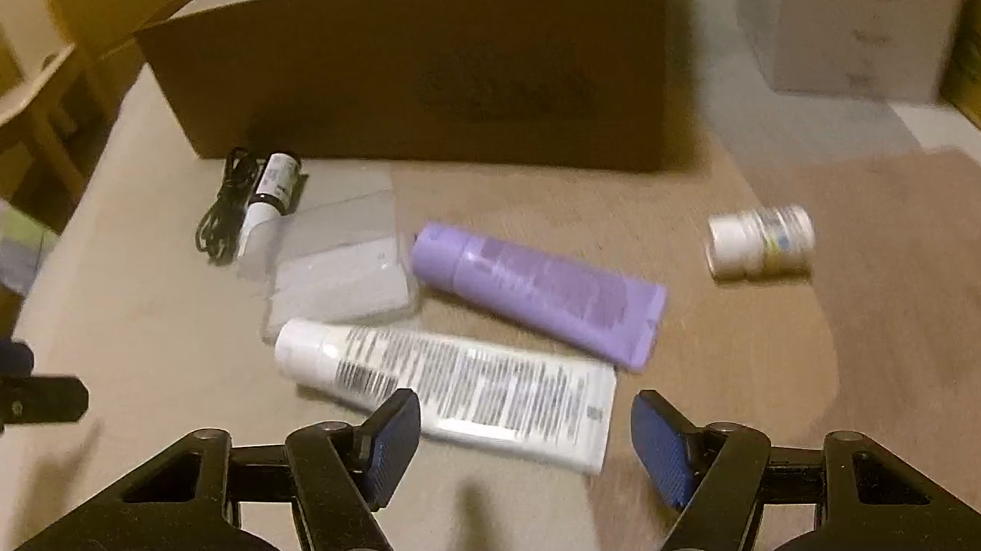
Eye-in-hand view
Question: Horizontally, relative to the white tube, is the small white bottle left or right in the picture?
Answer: right

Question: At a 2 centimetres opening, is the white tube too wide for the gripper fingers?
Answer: yes

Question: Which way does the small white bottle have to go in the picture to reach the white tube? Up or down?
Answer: down

